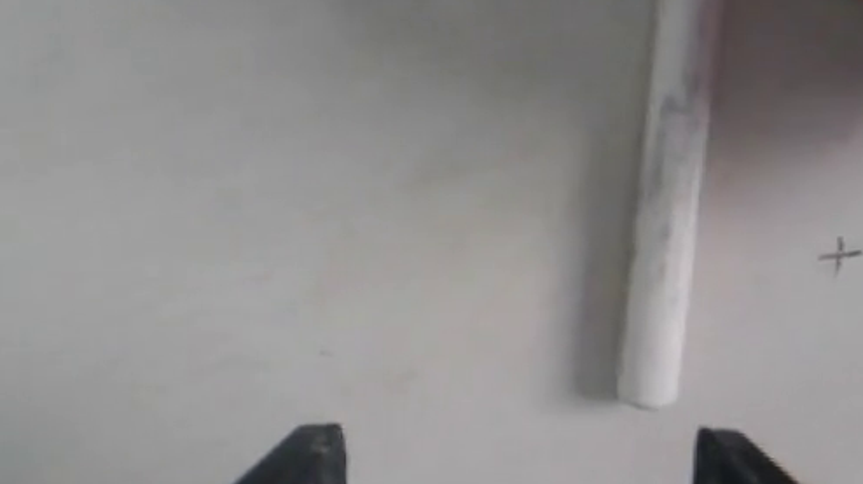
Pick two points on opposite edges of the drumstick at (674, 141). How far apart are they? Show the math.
Physical span ≈ 1.4 cm
Endpoints: (643, 138), (704, 145)
Span in pixels = √((704 - 643)² + (145 - 138)²) = 61 px
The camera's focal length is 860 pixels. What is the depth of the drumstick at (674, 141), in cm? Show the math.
Depth = focal length · physical span / span in pixels = 860 · 1.4 / 61 = 19.7 cm
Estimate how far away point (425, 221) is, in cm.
20.0
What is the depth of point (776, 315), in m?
0.206
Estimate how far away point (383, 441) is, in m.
0.212
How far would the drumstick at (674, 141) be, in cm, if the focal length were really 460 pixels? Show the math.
Depth = focal length · physical span / span in pixels = 460 · 1.4 / 61 = 10.6 cm
